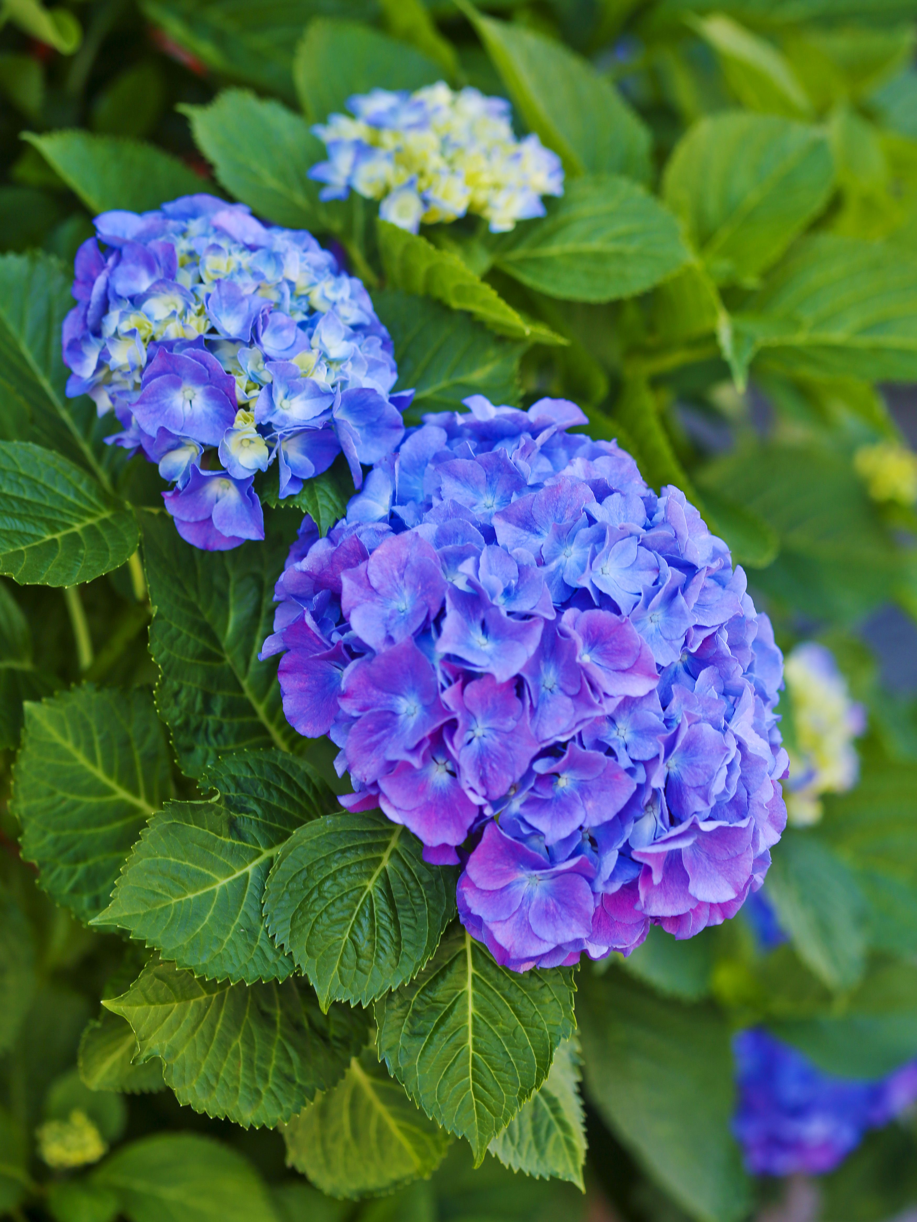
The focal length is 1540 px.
What's the end-to-end length of the white hydrangea flower head at (x=437, y=159)? (Unit: inches)
~3 inches.
Which is farther away in this picture, the pale yellow floret cluster at (x=818, y=733) or the white hydrangea flower head at (x=437, y=159)?
The pale yellow floret cluster.
